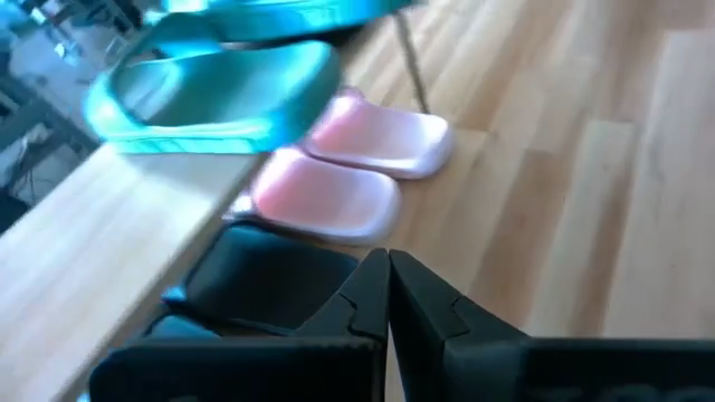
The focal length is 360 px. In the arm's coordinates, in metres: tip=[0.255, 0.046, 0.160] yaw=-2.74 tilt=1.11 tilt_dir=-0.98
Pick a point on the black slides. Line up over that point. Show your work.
Black slides: pixel (269, 284)
Going straight down, the gripper lands: below the picture
Gap right in the picture ~ -0.155 m
Gap up in the picture ~ 0.104 m
Picture right, in the arm's axes = (cos(yaw), sin(yaw)) = (cos(-2.74), sin(-2.74)) = (-0.920, -0.391)
Picture up, in the arm's axes = (-sin(yaw), cos(yaw)) = (0.391, -0.920)
Move = gap right * picture right + gap up * picture up = -0.155 * (-0.920, -0.391) + 0.104 * (0.391, -0.920) = (0.183, -0.035) m
Target = tip + move = (0.255, 0.046) + (0.183, -0.035) = (0.438, 0.011) m
Distance to move = sqrt(0.183**2 + (-0.035)**2) = 0.186 m
Lined up before the move (within 0.02 m)? 0.186 >= 0.02, so no
